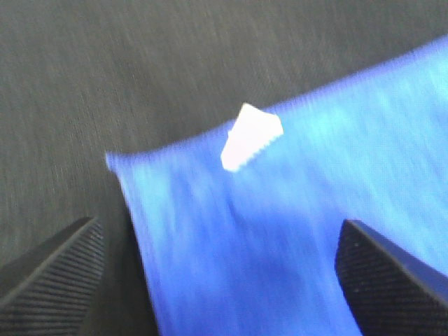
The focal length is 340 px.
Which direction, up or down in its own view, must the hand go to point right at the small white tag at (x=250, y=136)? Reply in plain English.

Up from the camera's view.

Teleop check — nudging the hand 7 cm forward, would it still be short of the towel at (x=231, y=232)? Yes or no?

No.

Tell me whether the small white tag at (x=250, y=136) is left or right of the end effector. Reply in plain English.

Right, judging by the image.

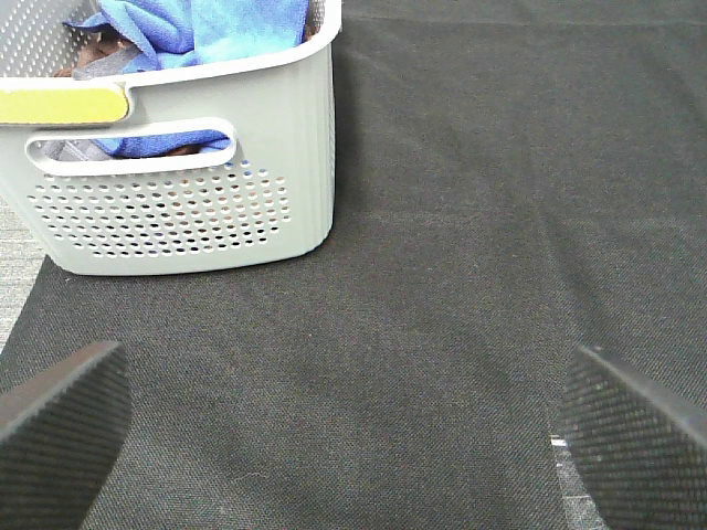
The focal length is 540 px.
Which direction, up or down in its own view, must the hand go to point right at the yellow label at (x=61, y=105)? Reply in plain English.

Up from the camera's view.

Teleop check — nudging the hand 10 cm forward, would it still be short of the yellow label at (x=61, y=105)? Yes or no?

Yes.

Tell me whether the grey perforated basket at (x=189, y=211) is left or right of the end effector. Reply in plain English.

Left, judging by the image.

